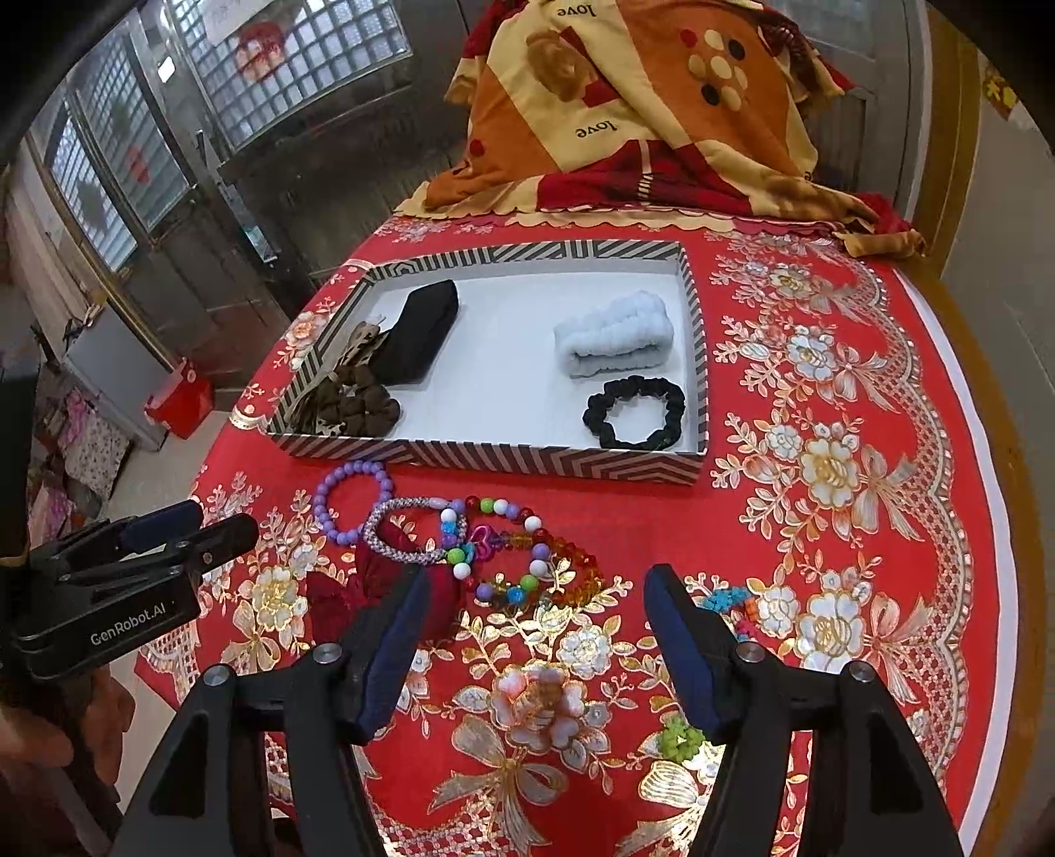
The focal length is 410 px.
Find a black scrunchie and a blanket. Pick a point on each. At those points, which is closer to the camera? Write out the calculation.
Black scrunchie: at (595, 418), depth ≈ 26.0 cm
Blanket: at (620, 141), depth ≈ 41.8 cm
Compare the depths: 26.0 < 41.8
Closer: black scrunchie
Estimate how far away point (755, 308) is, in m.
0.301
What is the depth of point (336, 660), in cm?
7.2
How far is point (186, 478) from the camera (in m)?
1.641
